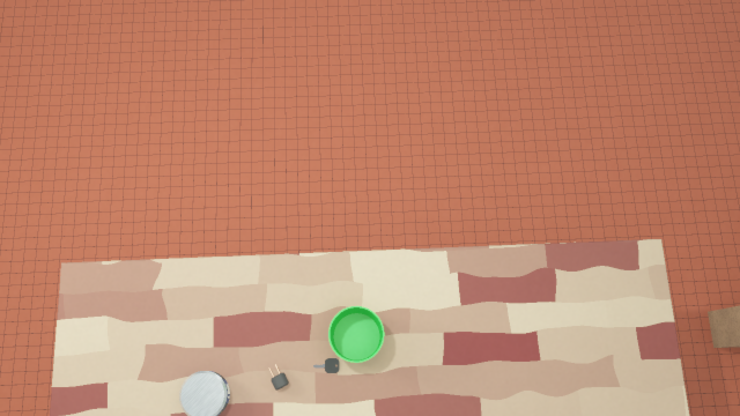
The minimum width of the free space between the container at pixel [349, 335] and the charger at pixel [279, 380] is 101 mm.
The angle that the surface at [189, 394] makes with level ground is 0 deg.
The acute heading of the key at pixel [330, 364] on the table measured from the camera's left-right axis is 1 deg.
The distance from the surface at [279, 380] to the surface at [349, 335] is 151 mm.
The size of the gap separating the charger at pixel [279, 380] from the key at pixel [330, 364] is 52 mm.
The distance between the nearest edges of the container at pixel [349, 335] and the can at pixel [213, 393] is 202 mm.
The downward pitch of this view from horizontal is 75 deg.
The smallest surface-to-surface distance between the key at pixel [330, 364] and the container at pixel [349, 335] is 8 mm.
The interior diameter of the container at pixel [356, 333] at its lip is 93 mm.
